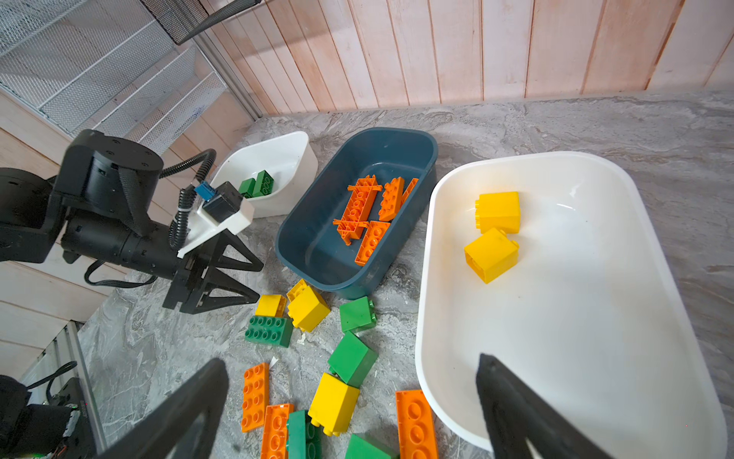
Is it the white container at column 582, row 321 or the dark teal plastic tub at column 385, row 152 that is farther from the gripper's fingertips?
The dark teal plastic tub

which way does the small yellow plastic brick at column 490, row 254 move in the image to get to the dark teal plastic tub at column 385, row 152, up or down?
Up

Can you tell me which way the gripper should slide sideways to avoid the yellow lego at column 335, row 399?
Right

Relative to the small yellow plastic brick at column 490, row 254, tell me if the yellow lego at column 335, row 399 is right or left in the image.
Left

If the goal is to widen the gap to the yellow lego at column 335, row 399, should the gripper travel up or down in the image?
Up

